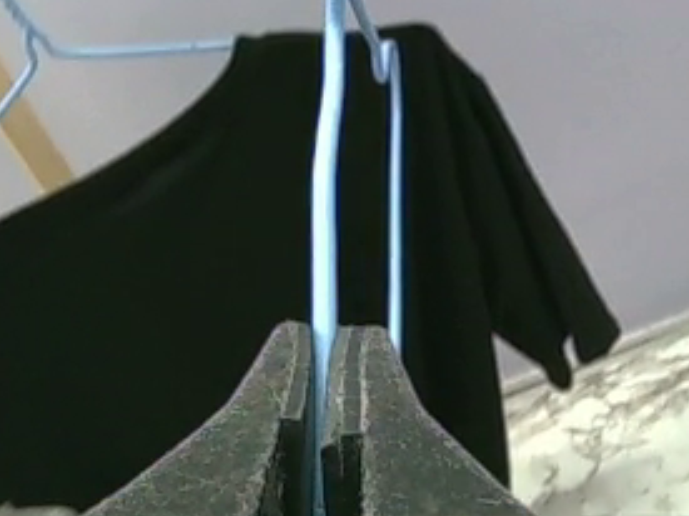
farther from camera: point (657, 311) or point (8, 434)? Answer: Point (657, 311).
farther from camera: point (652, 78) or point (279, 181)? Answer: Point (652, 78).
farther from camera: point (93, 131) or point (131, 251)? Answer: Point (93, 131).
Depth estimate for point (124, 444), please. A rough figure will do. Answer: 578 mm.
